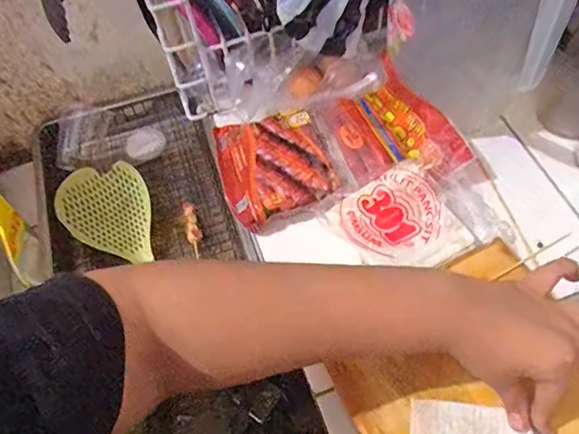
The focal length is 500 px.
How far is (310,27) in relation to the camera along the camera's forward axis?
480 millimetres

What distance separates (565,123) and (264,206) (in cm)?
32.3

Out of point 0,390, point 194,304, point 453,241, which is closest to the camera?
point 0,390

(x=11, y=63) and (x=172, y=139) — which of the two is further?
(x=172, y=139)

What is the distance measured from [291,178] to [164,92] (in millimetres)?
478

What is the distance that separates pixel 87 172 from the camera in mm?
762

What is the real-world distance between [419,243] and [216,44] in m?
0.291

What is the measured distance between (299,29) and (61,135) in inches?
19.80

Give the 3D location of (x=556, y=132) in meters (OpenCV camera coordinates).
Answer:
(0.282, -0.090, 0.527)

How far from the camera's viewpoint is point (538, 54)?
37.5 cm

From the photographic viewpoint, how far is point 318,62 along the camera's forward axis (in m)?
0.550

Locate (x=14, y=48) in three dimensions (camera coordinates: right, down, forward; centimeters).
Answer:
(-40.4, -24.7, 73.2)

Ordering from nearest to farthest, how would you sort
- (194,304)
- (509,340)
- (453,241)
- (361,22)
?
(194,304)
(509,340)
(453,241)
(361,22)

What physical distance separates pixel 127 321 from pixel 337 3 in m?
0.360

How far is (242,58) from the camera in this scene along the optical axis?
1.743ft

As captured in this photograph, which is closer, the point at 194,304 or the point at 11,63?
the point at 194,304

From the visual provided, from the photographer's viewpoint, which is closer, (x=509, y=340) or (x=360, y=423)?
(x=509, y=340)

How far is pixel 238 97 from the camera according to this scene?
0.566 meters

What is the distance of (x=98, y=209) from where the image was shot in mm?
759

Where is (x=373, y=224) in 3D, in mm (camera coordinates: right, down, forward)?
(78, 7, 464)

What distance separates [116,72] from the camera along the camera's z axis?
82.1cm

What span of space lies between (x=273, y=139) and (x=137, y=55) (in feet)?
1.349

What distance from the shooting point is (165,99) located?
0.884 metres
